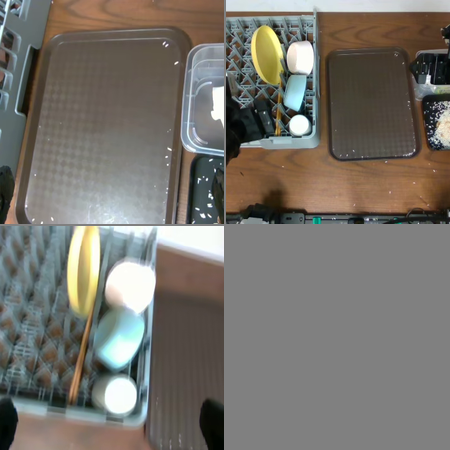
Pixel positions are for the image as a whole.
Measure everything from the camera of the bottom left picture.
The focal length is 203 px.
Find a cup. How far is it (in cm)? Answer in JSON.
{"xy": [115, 394], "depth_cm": 34.0}
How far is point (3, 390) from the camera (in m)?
0.393
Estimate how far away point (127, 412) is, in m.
0.344
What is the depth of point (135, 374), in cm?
38.7
